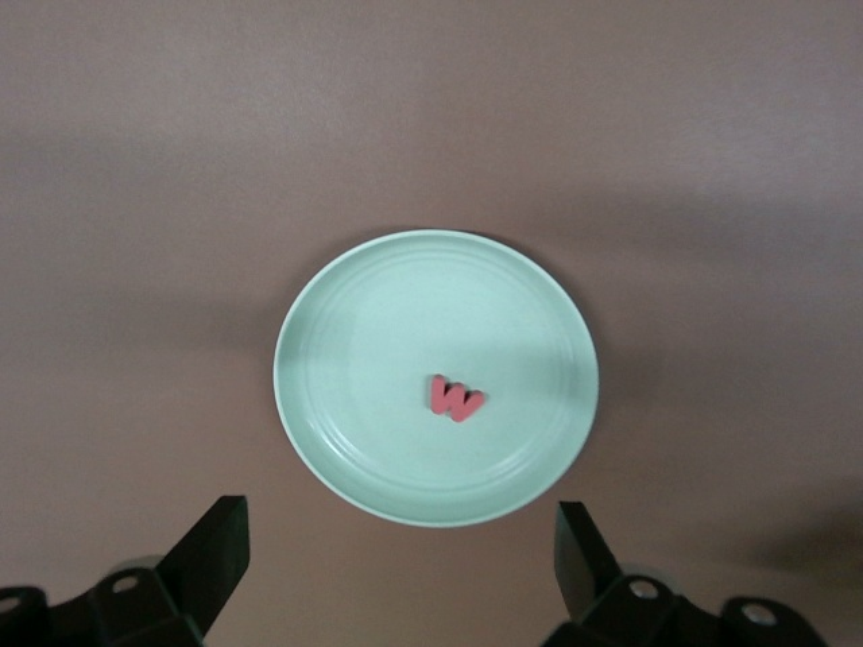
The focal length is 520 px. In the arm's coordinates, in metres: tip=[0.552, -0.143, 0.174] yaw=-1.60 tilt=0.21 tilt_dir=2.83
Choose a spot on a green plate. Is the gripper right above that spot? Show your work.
Green plate: pixel (414, 306)
Going straight down, the gripper lands at: (435, 347)
Gap right in the picture: about -0.013 m
Gap up in the picture: about 0.028 m
Picture right, in the arm's axes = (cos(yaw), sin(yaw)) = (cos(-1.60), sin(-1.60)) = (-0.029, -1.000)
Picture up, in the arm's axes = (-sin(yaw), cos(yaw)) = (1.000, -0.029)
Move = gap right * picture right + gap up * picture up = -0.013 * (-0.029, -1.000) + 0.028 * (1.000, -0.029) = (0.028, 0.012) m
Target = tip + move = (0.552, -0.143) + (0.028, 0.012) = (0.580, -0.131) m
Distance to move = sqrt(0.028^2 + 0.012^2) = 0.030 m
Lined up (within 0.02 m)? 0.030 >= 0.02, so no
